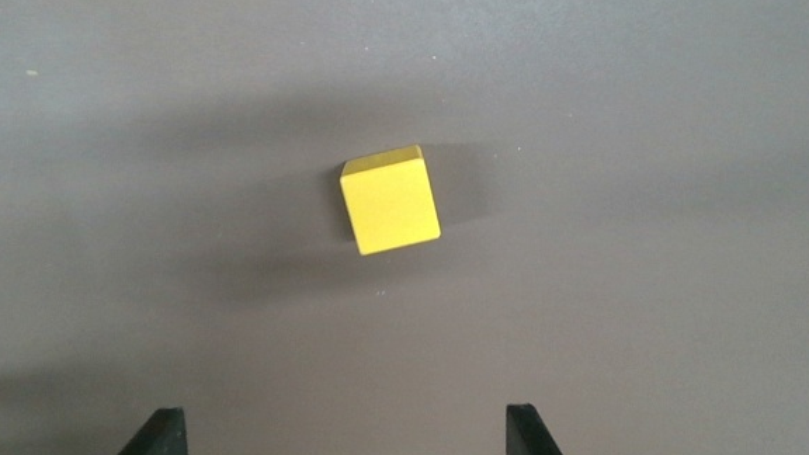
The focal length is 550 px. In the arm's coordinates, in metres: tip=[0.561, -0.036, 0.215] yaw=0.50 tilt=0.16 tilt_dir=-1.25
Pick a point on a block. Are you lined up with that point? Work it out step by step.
Block: at (388, 200)
Where the gripper would land: (370, 235)
Error right in the picture ≈ 0.011 m
Error up in the picture ≈ 0.022 m
Picture right, in the arm's axes = (cos(yaw), sin(yaw)) = (cos(0.50), sin(0.50)) = (0.878, 0.479)
Picture up, in the arm's axes = (-sin(yaw), cos(yaw)) = (-0.479, 0.878)
Move = error right × picture right + error up × picture up = 0.011 × (0.878, 0.479) + 0.022 × (-0.479, 0.878) = (-0.001, 0.025) m
Target = tip + move = (0.561, -0.036) + (-0.001, 0.025) = (0.560, -0.011) m
Distance to move = √((-0.001)² + 0.025²) = 0.025 m
Lined up (within 0.02 m)? 0.025 ≥ 0.02, so no
